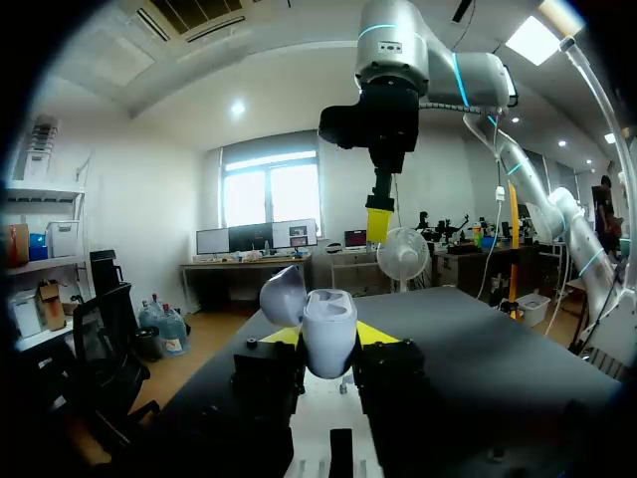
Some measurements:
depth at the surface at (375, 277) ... 2.54 m
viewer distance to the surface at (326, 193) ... 2.83 m
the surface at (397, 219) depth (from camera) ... 2.68 m
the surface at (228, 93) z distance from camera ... 1.63 m
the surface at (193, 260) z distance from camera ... 2.55 m
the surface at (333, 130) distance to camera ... 0.21 m
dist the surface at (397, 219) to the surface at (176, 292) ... 3.09 m
